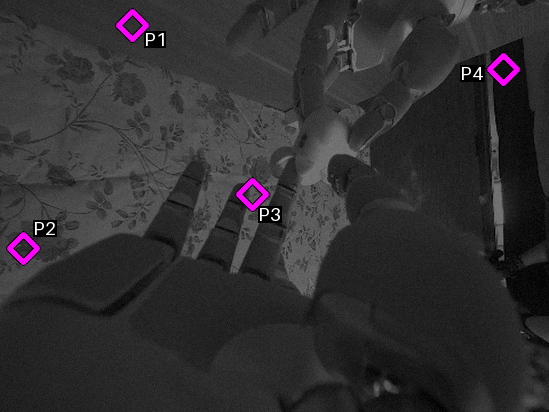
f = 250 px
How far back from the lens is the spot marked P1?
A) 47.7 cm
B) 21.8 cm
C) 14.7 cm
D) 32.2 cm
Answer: A) 47.7 cm
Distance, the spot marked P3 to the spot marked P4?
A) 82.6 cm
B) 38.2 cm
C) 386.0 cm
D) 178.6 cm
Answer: D) 178.6 cm
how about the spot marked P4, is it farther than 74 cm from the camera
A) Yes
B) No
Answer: A) Yes
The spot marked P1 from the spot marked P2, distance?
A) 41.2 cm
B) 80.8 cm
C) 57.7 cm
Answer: A) 41.2 cm
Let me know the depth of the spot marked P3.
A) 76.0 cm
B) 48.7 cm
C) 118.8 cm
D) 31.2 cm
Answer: A) 76.0 cm
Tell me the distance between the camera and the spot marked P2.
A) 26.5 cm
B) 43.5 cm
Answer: B) 43.5 cm
